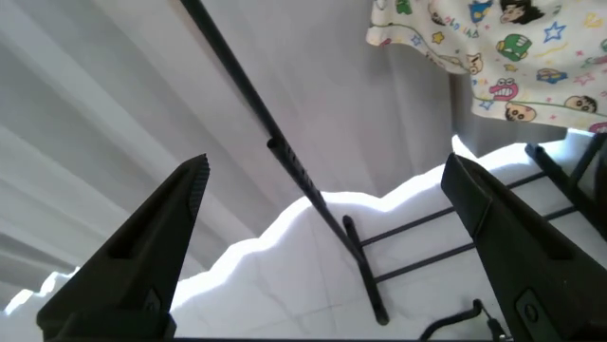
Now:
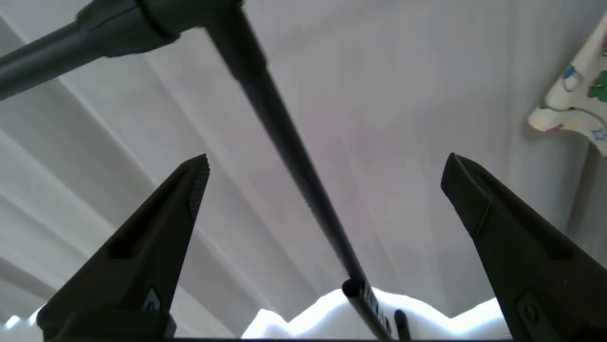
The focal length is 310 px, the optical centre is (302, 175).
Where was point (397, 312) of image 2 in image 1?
[345, 217]
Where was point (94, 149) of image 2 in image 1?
[47, 96]
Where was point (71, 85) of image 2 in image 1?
[14, 31]
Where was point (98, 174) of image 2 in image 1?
[55, 121]
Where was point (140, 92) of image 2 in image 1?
[82, 34]
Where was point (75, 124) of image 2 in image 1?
[25, 72]
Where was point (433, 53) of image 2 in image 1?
out of view
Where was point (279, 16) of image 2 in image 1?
out of view
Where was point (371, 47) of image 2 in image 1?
out of view
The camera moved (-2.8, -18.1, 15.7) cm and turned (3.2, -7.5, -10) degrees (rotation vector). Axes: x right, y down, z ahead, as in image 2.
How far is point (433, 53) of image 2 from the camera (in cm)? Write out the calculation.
Same point in image 1: out of view, so can't triangulate
Depth ≈ 49.5 cm
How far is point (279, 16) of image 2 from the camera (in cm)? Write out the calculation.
Same point in image 1: out of view, so can't triangulate
Depth ≈ 46.6 cm
